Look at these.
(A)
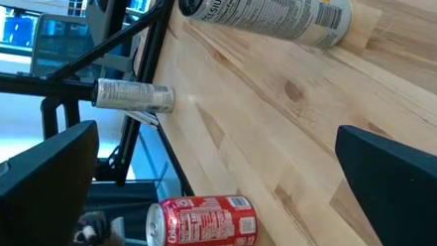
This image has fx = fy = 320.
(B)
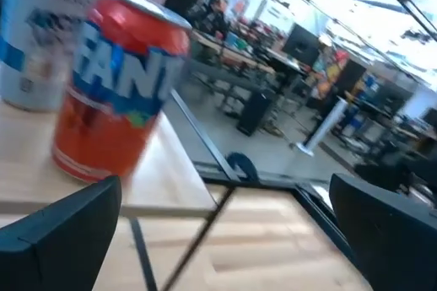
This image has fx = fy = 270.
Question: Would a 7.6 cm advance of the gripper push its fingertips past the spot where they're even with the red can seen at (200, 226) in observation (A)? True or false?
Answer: False.

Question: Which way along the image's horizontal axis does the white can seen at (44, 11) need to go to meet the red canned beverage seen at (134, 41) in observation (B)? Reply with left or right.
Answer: right

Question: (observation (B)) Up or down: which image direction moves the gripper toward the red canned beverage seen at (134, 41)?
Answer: up

